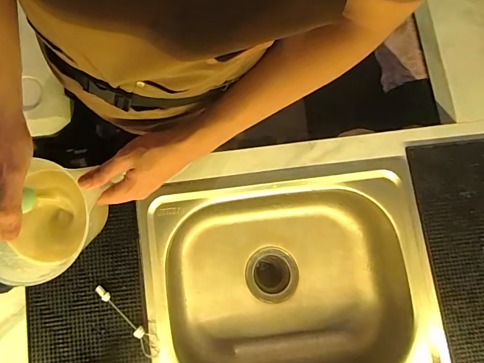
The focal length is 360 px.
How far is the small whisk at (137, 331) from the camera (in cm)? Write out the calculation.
Opposite edges: (99, 284), (158, 356)
True size ≈ 15.2 cm
Size in pixels = √((158 - 99)² + (356 - 284)²) = 93 px
Distance = focal length · true size / size in pixels = 360 · 15.2 / 93 = 58.8 cm
